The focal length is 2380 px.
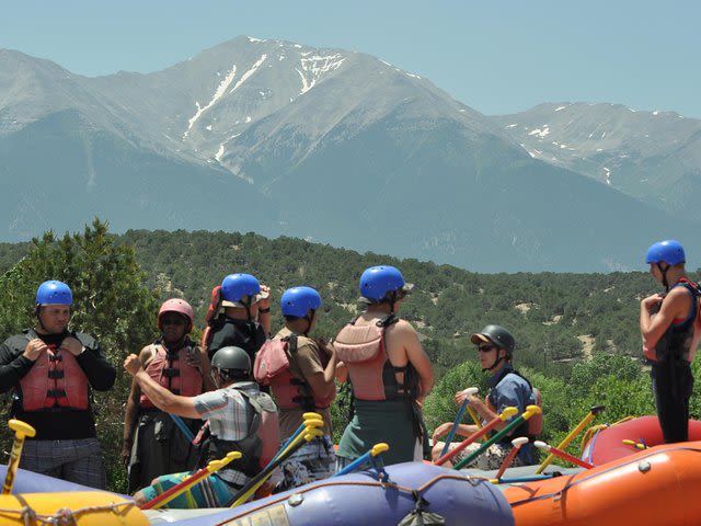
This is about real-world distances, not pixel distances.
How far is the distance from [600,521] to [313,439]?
1744mm

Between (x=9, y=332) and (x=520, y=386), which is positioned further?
(x=9, y=332)

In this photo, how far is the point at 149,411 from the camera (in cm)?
1543

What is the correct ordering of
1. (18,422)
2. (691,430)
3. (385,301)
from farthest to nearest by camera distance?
(691,430), (385,301), (18,422)

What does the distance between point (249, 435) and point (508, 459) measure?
241 cm

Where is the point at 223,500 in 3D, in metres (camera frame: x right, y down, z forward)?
(-0.65, 1.23, 12.31)

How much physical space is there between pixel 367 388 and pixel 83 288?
29.9m

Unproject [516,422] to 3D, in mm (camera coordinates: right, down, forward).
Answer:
(890, 854, 12755)

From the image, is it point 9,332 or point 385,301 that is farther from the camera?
point 9,332

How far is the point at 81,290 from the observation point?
43362mm

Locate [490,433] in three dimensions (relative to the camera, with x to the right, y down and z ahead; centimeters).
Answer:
(105, 128, 1781)

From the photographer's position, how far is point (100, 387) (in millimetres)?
15092

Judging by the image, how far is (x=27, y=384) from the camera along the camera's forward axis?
14.8 m

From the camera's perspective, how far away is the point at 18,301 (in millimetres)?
43304

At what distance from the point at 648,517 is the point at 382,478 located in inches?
130

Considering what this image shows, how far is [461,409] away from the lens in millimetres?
15193

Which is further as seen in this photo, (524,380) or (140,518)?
(524,380)

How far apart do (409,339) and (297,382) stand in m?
1.23

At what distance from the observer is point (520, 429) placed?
16.9 metres

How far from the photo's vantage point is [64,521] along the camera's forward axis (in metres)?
10.5

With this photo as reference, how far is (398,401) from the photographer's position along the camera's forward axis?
1382cm

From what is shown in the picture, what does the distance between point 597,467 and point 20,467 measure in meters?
3.62

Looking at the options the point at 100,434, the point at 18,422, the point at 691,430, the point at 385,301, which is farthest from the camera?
the point at 100,434
